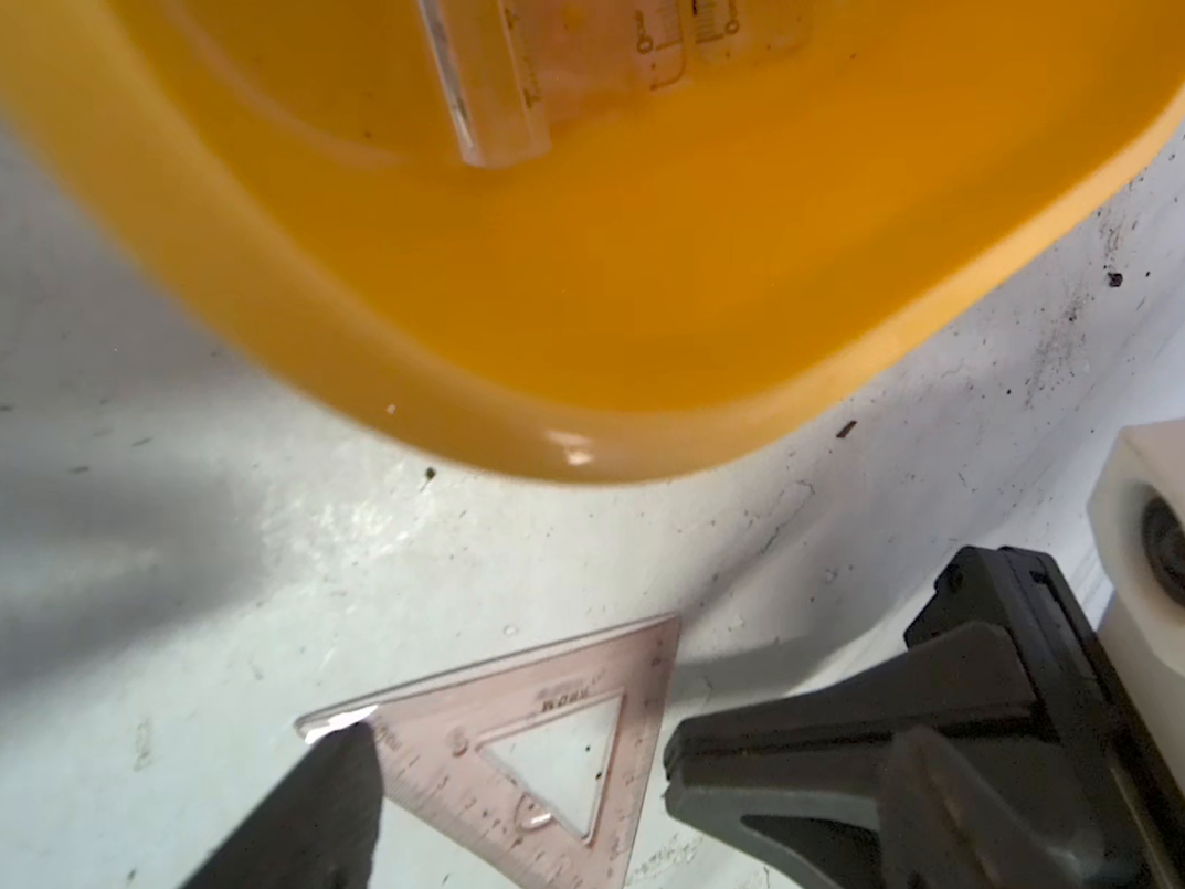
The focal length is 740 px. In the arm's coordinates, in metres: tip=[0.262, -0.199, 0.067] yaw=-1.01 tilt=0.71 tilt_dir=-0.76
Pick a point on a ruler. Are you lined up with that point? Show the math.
Ruler: pixel (441, 722)
Spot straight below the gripper: (456, 581)
Gap right in the image ≈ -0.005 m
Gap up in the image ≈ -0.026 m
Image right, in the arm's axes = (cos(yaw), sin(yaw)) = (cos(-1.01), sin(-1.01)) = (0.532, -0.847)
Image up, in the arm's axes = (-sin(yaw), cos(yaw)) = (0.847, 0.532)
Move = gap right · image right + gap up · image up = -0.005 · (0.532, -0.847) + (-0.026) · (0.847, 0.532) = (-0.025, -0.010) m
Target = tip + move = (0.262, -0.199) + (-0.025, -0.010) = (0.237, -0.209) m
Distance to move = √((-0.025)² + (-0.010)²) = 0.027 m
Lined up (within 0.02 m)? 0.027 ≥ 0.02, so no
